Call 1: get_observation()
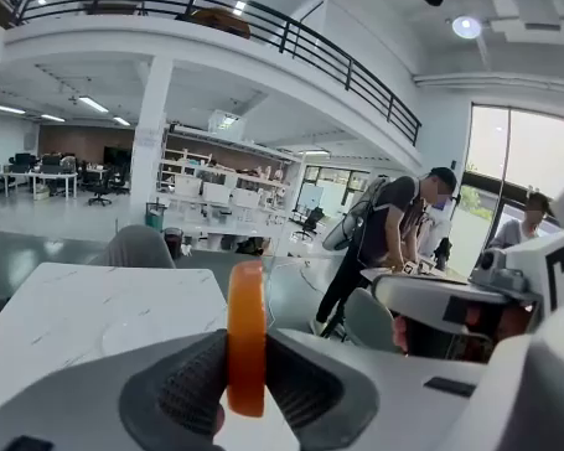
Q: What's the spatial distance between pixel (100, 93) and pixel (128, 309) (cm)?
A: 510 cm
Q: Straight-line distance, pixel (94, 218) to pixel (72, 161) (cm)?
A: 257 cm
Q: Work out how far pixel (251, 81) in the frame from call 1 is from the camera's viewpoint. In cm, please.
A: 197 cm
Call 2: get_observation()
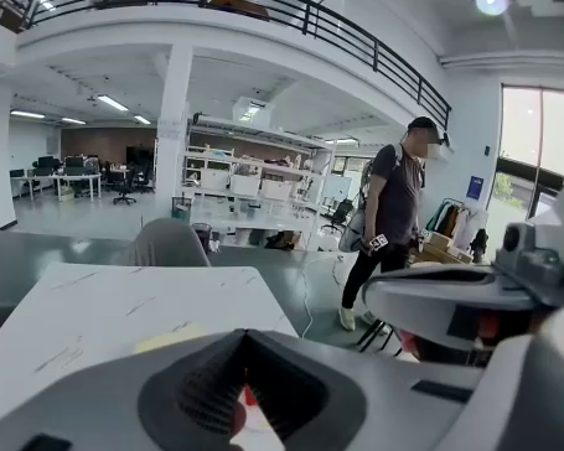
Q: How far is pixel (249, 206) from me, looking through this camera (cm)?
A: 249 cm
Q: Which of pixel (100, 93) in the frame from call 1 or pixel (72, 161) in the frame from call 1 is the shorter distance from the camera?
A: Pixel (100, 93) in the frame from call 1
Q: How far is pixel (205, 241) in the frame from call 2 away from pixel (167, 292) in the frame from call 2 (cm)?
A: 165 cm
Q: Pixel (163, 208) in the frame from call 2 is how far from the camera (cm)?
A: 183 cm
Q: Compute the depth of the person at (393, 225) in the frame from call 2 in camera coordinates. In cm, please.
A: 125 cm
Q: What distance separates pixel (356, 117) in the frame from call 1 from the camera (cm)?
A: 282 cm
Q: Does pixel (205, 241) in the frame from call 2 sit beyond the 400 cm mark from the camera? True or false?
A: False
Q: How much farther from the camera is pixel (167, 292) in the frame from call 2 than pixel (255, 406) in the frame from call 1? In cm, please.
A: 32 cm
